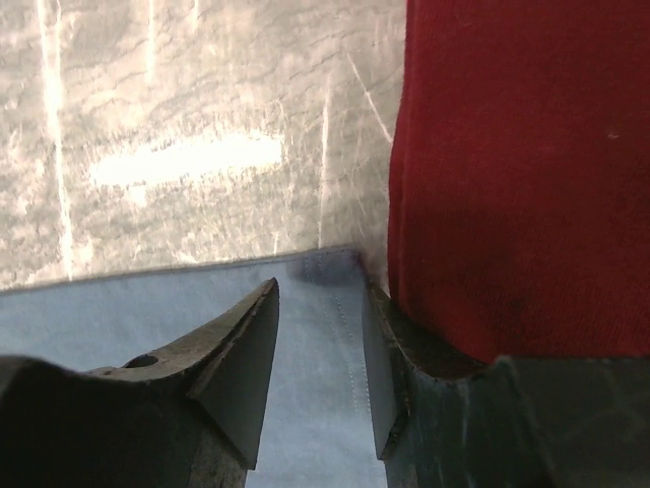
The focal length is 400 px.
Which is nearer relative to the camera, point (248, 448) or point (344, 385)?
point (248, 448)

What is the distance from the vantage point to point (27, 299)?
0.623ft

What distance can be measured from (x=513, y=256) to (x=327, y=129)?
79 mm

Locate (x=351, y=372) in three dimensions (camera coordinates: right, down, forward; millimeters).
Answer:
(8, 58, 179)

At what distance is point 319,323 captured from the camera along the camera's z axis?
0.17 metres

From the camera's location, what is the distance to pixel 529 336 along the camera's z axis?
5.06 inches

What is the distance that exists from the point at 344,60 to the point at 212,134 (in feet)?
0.19

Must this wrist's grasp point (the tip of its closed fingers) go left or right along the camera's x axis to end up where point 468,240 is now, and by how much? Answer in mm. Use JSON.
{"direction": "right", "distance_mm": 51}

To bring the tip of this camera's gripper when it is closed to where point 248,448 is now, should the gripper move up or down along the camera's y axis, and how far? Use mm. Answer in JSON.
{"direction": "down", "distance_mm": 35}

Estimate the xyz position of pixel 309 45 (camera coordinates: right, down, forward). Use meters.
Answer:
(-0.008, -0.070, 0.141)

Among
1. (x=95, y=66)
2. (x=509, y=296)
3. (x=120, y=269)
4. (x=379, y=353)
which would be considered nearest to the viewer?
(x=379, y=353)

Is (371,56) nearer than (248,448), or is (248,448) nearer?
(248,448)

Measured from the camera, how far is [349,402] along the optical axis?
0.602 feet

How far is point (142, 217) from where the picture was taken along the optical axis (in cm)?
16.9

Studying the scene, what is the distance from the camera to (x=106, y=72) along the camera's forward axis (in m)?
0.15

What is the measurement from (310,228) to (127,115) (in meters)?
0.09

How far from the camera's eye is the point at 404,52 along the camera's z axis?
138 millimetres

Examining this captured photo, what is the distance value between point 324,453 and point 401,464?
5.57 inches

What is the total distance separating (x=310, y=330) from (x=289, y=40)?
0.12m

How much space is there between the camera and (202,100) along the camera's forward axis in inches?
5.96

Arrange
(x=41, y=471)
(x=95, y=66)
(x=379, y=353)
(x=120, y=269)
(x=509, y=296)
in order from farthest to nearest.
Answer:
1. (x=120, y=269)
2. (x=95, y=66)
3. (x=509, y=296)
4. (x=379, y=353)
5. (x=41, y=471)

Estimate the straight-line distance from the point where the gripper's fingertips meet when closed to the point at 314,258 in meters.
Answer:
0.02

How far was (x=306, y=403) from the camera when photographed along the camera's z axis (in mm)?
187

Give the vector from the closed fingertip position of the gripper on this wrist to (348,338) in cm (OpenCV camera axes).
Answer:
(1.2, 2.3, 2.4)

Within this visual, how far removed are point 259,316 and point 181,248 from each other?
2.88 inches

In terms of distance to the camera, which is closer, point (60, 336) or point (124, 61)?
point (124, 61)

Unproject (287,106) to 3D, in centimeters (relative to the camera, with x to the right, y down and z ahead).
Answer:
(-1.7, -5.0, 14.8)
